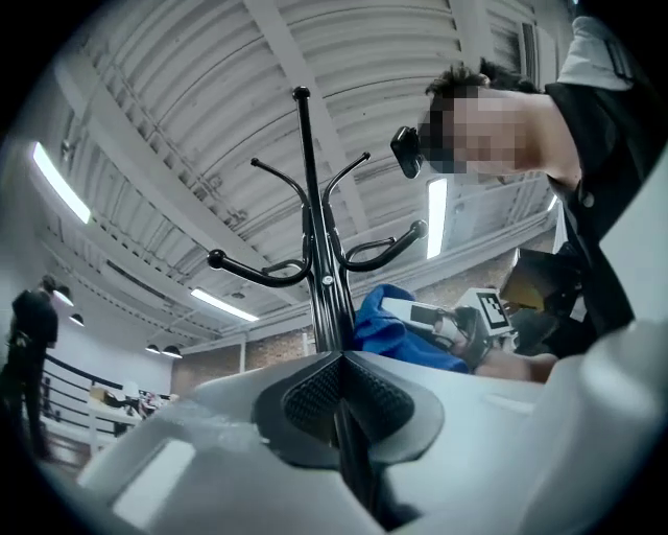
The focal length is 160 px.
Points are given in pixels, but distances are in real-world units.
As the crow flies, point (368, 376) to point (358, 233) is 180 centimetres.
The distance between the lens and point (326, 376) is 8 centimetres.
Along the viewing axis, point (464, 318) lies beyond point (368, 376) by 8 centimetres.
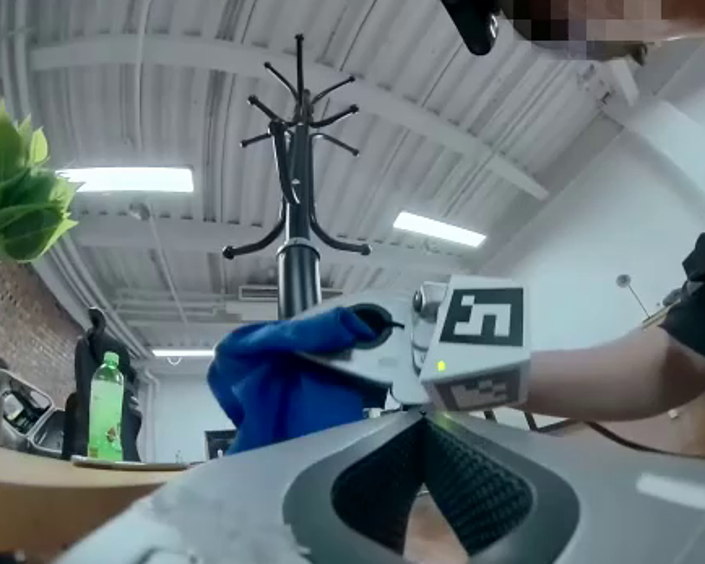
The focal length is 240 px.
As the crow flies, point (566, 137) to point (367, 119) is 233 centimetres.
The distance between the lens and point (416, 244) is 324 centimetres.
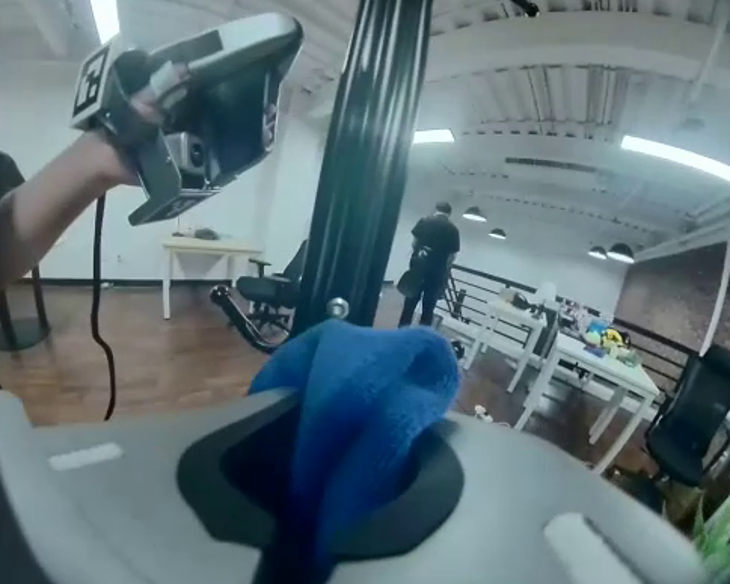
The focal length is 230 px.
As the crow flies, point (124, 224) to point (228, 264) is 150 centimetres.
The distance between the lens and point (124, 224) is 170 centimetres.
